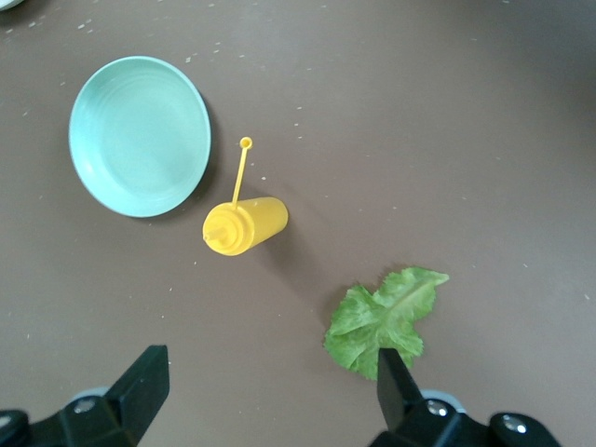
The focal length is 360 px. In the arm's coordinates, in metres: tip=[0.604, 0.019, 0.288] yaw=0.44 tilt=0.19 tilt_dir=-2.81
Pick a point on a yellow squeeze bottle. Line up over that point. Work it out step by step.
Yellow squeeze bottle: pixel (244, 225)
Spot straight below the gripper: (332, 250)
Error right in the image ≈ -0.064 m
Error up in the image ≈ 0.045 m
Image right, in the arm's axes = (cos(yaw), sin(yaw)) = (cos(0.44), sin(0.44)) = (0.905, 0.426)
Image up, in the arm's axes = (-sin(yaw), cos(yaw)) = (-0.426, 0.905)
Move = error right × image right + error up × image up = -0.064 × (0.905, 0.426) + 0.045 × (-0.426, 0.905) = (-0.077, 0.013) m
Target = tip + move = (0.604, 0.019) + (-0.077, 0.013) = (0.527, 0.032) m
Length of the move = √((-0.077)² + 0.013²) = 0.078 m
Lined up already (within 0.02 m)? 0.078 ≥ 0.02, so no
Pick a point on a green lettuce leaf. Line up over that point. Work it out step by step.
Green lettuce leaf: pixel (384, 318)
Spot straight below the gripper: (332, 250)
Error right in the image ≈ 0.062 m
Error up in the image ≈ -0.079 m
Image right, in the arm's axes = (cos(yaw), sin(yaw)) = (cos(0.44), sin(0.44)) = (0.905, 0.426)
Image up, in the arm's axes = (-sin(yaw), cos(yaw)) = (-0.426, 0.905)
Move = error right × image right + error up × image up = 0.062 × (0.905, 0.426) + (-0.079) × (-0.426, 0.905) = (0.090, -0.045) m
Target = tip + move = (0.604, 0.019) + (0.090, -0.045) = (0.694, -0.026) m
Length of the move = √(0.090² + (-0.045)²) = 0.101 m
Lined up already (within 0.02 m)? 0.101 ≥ 0.02, so no
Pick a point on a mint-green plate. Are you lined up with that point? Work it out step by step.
Mint-green plate: pixel (141, 136)
Spot straight below the gripper: (332, 250)
Error right in the image ≈ -0.250 m
Error up in the image ≈ 0.149 m
Image right, in the arm's axes = (cos(yaw), sin(yaw)) = (cos(0.44), sin(0.44)) = (0.905, 0.426)
Image up, in the arm's axes = (-sin(yaw), cos(yaw)) = (-0.426, 0.905)
Move = error right × image right + error up × image up = -0.250 × (0.905, 0.426) + 0.149 × (-0.426, 0.905) = (-0.290, 0.028) m
Target = tip + move = (0.604, 0.019) + (-0.290, 0.028) = (0.314, 0.047) m
Length of the move = √((-0.290)² + 0.028²) = 0.291 m
Lined up (within 0.02 m)? 0.291 ≥ 0.02, so no
